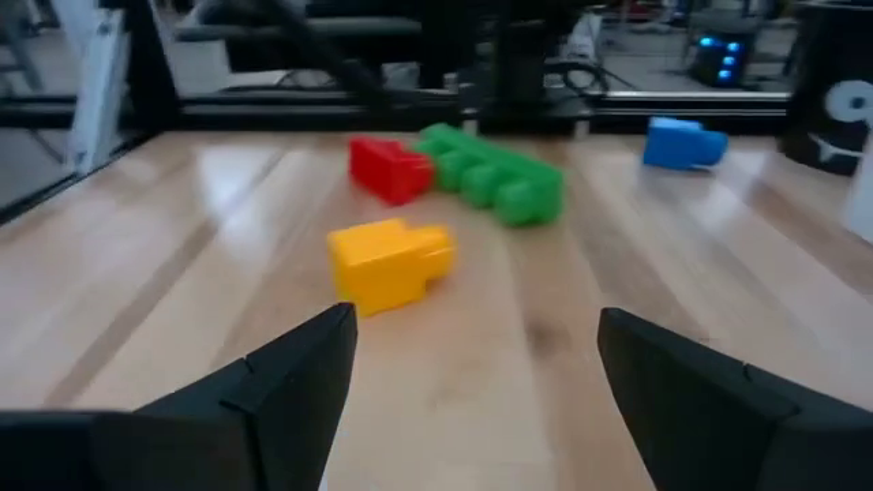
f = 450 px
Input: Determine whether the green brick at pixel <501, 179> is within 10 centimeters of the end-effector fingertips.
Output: no
